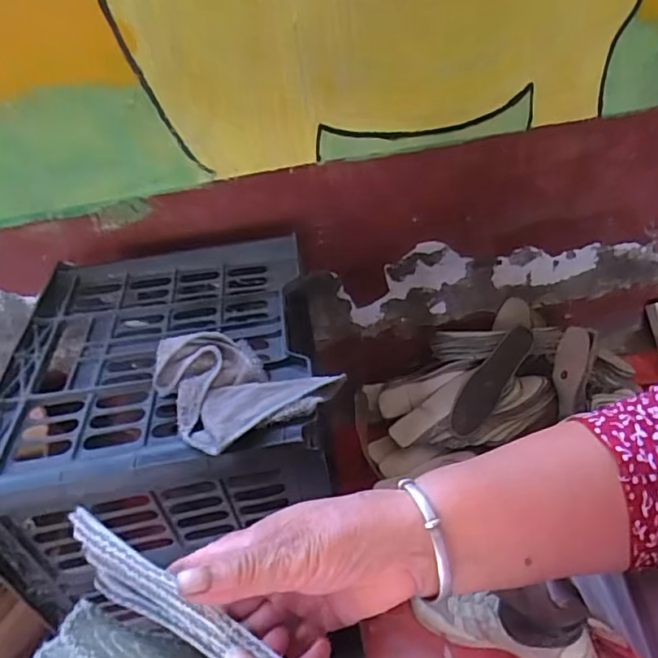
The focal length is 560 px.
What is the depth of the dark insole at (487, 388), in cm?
97.6
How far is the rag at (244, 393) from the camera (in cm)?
47.0
